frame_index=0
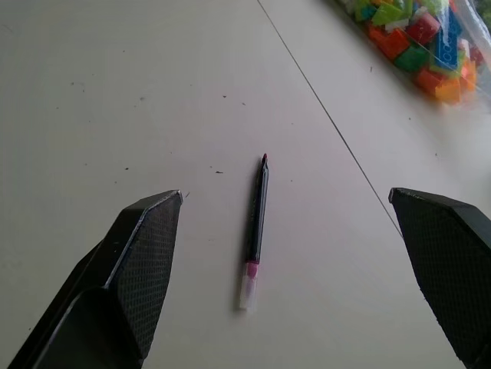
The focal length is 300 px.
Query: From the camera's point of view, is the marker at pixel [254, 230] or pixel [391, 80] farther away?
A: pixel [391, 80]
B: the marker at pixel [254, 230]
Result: A
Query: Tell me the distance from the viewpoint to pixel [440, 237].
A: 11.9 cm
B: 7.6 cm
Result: B
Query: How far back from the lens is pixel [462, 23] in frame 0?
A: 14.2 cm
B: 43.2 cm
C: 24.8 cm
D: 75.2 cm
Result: B
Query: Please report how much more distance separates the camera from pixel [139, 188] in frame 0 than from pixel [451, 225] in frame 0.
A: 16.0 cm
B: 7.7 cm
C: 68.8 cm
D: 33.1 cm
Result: A
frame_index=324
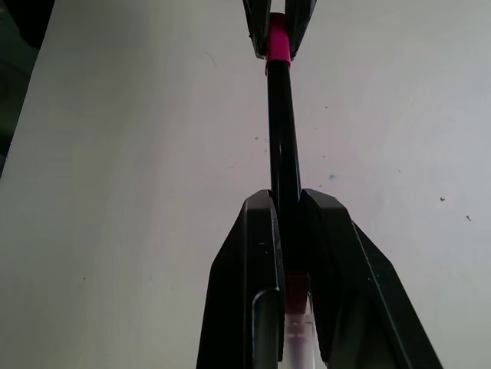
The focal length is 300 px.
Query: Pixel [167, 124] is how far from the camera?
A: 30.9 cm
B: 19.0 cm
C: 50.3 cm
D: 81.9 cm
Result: B
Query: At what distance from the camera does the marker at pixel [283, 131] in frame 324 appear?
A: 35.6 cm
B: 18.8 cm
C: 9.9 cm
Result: C
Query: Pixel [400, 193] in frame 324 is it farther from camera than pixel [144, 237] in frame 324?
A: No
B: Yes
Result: B
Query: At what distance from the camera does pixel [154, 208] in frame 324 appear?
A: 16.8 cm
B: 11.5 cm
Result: A
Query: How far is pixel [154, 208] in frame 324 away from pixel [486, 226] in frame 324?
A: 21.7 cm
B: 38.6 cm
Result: A
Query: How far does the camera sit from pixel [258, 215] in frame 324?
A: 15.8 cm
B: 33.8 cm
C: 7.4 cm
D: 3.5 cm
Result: C
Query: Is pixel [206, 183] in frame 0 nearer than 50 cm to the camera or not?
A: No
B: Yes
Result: B
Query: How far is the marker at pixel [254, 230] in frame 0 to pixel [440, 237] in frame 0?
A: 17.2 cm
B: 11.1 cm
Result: A
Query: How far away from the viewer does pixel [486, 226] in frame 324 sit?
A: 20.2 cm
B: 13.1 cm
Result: A
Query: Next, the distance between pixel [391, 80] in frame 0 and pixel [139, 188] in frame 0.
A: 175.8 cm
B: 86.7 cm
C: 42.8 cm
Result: C
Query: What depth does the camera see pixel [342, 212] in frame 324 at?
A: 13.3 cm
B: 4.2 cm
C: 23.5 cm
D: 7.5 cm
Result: D
